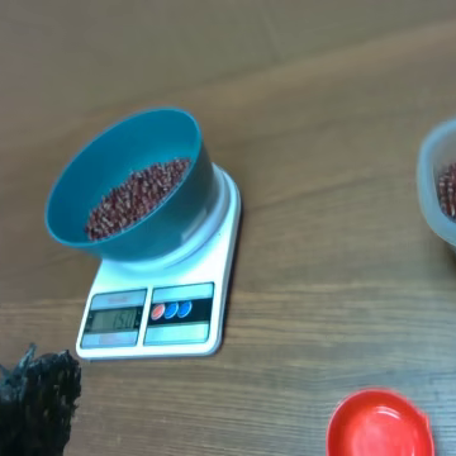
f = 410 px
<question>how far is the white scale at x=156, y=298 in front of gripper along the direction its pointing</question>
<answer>25.1 centimetres.</answer>
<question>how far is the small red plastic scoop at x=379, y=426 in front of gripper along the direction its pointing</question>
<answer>11.5 centimetres.</answer>
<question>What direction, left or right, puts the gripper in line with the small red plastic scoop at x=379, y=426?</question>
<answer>Right.</answer>
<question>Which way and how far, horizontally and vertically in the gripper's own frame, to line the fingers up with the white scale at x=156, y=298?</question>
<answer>12.0 centimetres left; 15.1 centimetres down.</answer>
